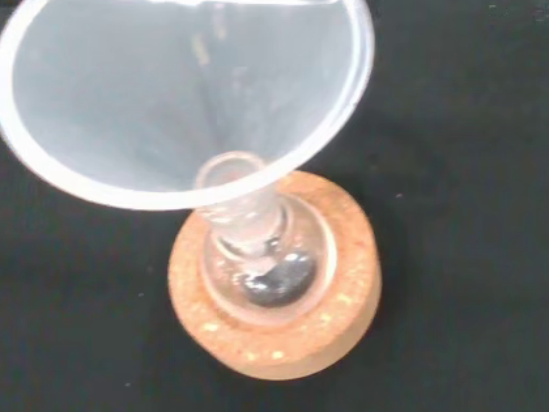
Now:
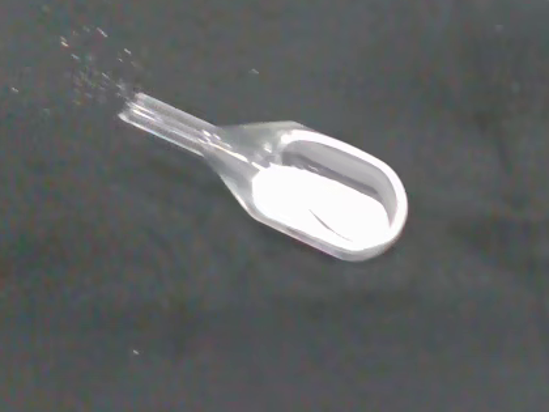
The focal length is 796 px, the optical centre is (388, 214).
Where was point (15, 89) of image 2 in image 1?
[493, 6]
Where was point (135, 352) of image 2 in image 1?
out of view
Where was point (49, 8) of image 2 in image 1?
out of view
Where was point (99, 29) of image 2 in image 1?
out of view
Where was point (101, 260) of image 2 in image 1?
out of view
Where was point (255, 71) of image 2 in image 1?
out of view
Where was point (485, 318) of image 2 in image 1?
out of view
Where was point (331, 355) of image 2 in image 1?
out of view
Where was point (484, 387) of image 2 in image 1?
out of view
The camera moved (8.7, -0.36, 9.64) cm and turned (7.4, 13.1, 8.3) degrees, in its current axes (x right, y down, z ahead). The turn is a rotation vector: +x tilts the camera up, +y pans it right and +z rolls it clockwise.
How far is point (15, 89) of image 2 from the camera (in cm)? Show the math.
In image 1: (493, 6)
Lens distortion: small
Without the rotation = (493, 6) rotated by (-7.4, -13.1, -8.3) degrees = (287, 113)
Shift in x = 287 - 15 = 272 px
Pixels from centre = 287 - 388 = -101 px
Depth = (focal length × move right - pixels from centre × move ahead) / shift = (796 × 8.7 - (-101) × 9.64) / 272 = (6925.2 - (-973.64)) / 272 = 7898.84 / 272 = 29.0 cm
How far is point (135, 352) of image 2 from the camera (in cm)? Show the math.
In image 1: out of view, so can't triangulate
Estimated depth ≈ 24.9 cm
